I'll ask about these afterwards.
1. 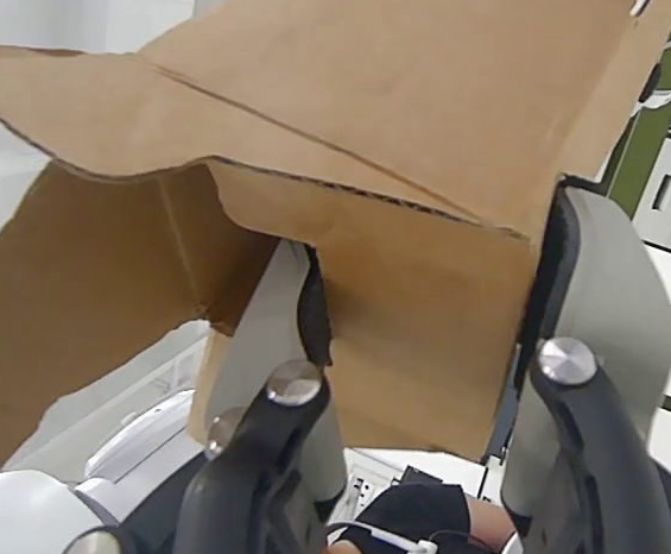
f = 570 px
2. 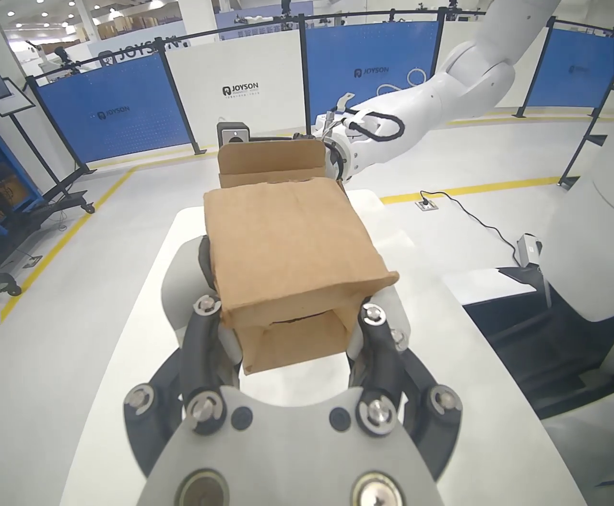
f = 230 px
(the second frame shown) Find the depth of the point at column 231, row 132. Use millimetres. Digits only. 254
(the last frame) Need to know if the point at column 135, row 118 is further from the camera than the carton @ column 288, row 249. Yes
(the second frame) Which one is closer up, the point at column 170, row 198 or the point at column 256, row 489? point at column 256, row 489
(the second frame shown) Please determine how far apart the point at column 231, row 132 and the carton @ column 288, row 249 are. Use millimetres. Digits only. 220
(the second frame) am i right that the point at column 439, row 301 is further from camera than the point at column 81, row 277 No
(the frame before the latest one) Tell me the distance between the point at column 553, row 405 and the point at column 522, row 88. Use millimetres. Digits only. 60
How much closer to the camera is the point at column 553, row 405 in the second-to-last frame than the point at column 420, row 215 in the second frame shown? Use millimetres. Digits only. 1491
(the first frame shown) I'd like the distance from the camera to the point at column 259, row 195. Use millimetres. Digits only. 107
